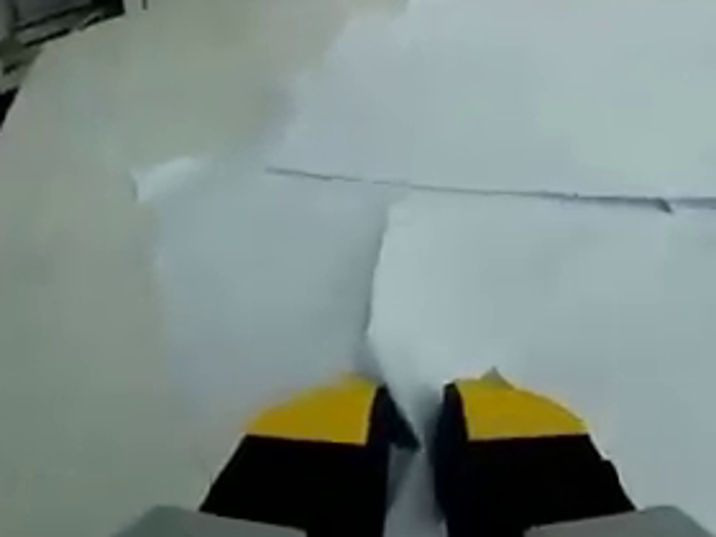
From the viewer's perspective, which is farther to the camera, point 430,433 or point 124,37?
point 124,37

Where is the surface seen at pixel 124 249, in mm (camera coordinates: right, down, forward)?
(-92, -4, 200)

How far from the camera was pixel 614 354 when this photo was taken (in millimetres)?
132

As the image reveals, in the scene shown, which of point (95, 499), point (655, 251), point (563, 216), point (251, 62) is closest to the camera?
point (95, 499)

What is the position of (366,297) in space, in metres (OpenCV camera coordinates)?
(0.003, 0.009, 0.165)

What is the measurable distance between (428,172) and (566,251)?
6.7cm

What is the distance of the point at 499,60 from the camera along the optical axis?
27.3 cm

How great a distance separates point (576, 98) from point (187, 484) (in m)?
0.226

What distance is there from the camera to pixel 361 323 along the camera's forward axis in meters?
0.158

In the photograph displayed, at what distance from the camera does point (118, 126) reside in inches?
11.15

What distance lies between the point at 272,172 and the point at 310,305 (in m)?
0.080

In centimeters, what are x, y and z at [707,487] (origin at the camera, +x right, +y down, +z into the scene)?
(7.7, 5.7, 9.9)

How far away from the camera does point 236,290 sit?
17.5cm

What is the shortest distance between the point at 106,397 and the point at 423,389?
0.094 m

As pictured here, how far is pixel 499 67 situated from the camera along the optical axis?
10.41 inches

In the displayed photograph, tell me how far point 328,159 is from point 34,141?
0.677 ft

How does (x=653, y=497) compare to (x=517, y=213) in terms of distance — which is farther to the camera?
(x=517, y=213)

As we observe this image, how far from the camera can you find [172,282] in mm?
183

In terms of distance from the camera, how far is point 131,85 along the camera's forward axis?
329 millimetres

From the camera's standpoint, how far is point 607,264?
15.5 cm

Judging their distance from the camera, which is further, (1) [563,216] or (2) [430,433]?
(1) [563,216]

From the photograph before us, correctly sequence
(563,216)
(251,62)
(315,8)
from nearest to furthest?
(563,216) < (251,62) < (315,8)

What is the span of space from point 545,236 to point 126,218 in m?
0.167
